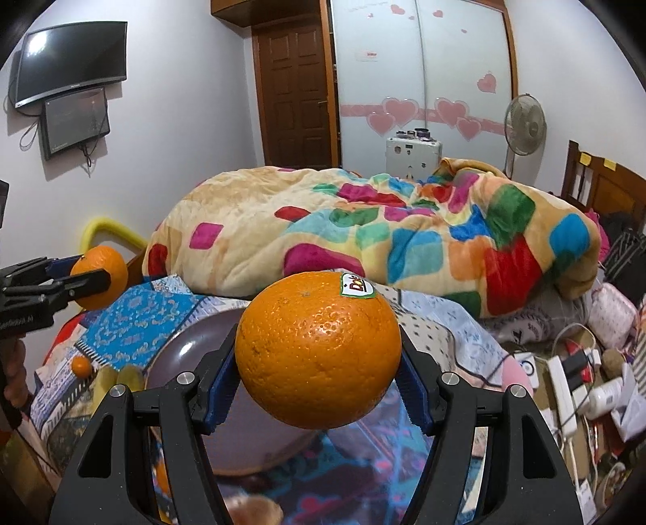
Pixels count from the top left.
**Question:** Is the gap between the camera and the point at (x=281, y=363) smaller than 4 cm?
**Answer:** No

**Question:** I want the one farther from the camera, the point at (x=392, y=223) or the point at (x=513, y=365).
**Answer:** The point at (x=392, y=223)

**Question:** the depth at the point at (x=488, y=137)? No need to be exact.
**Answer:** ~142 cm

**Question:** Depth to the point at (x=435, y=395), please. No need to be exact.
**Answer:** ~6 cm

